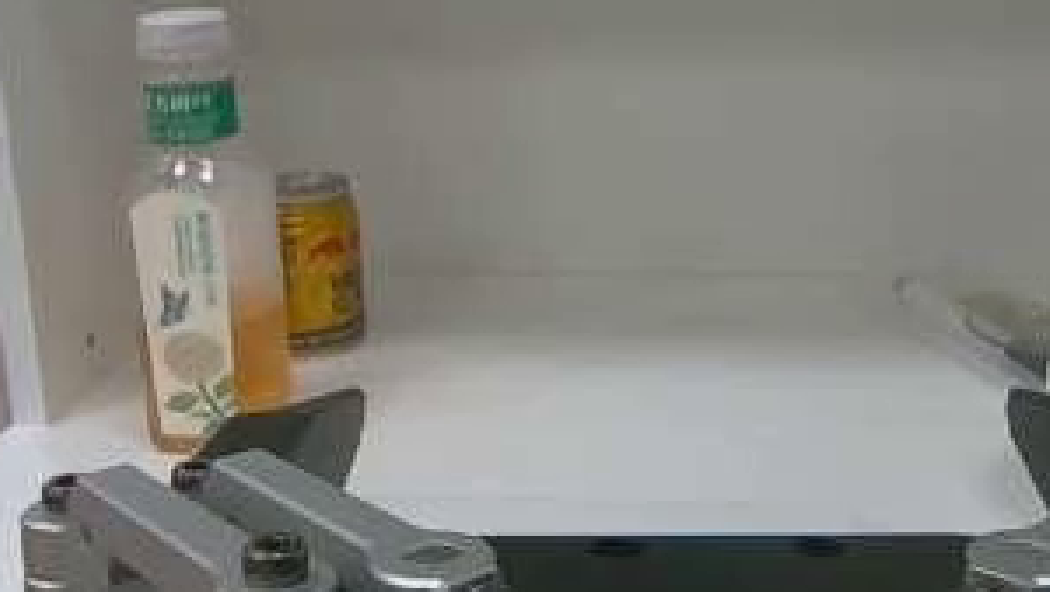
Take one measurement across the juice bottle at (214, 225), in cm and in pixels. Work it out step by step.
Physical span ≈ 6.3 cm
Edge pixels: (130, 234), (273, 220)
Span in the image = sqrt((273 - 130)^2 + (234 - 220)^2) = 144 px
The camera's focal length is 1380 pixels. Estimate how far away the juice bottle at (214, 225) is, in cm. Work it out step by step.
Distance = focal length * physical span / span in the image = 1380 * 6.3 / 144 = 60.4 cm
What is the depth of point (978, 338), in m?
0.719
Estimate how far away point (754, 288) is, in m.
0.835
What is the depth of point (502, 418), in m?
0.673
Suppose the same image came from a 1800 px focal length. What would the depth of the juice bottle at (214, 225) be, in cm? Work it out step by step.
Distance = focal length * physical span / span in the image = 1800 * 6.3 / 144 = 78.8 cm
